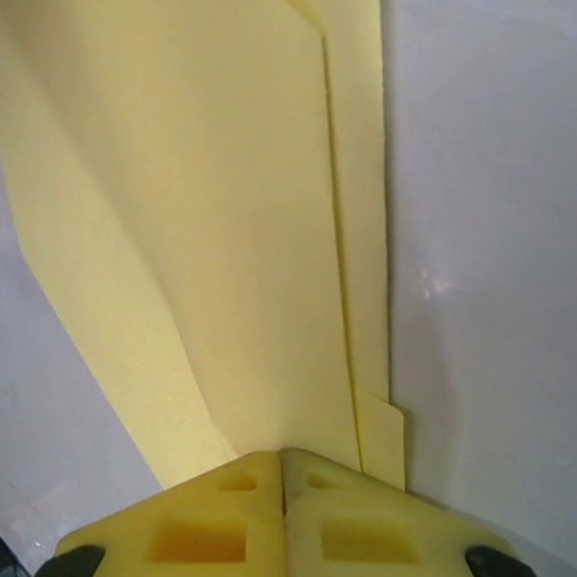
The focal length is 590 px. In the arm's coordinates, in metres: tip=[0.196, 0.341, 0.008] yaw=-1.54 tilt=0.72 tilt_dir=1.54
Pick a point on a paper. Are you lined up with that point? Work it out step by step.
Paper: pixel (183, 63)
Going straight down, the gripper lands at: (293, 475)
Offset right in the picture ≈ -0.018 m
Offset up in the picture ≈ 0.063 m
Picture right, in the arm's axes = (cos(yaw), sin(yaw)) = (cos(-1.54), sin(-1.54)) = (0.031, -1.000)
Picture up, in the arm's axes = (-sin(yaw), cos(yaw)) = (1.000, 0.031)
Move = offset right × picture right + offset up × picture up = -0.018 × (0.031, -1.000) + 0.063 × (1.000, 0.031) = (0.062, 0.020) m
Goal = tip + move = (0.196, 0.341) + (0.062, 0.020) = (0.258, 0.361) m
Length of the move = √(0.062² + 0.020²) = 0.065 m
Lined up (within 0.02 m)? 0.065 ≥ 0.02, so no
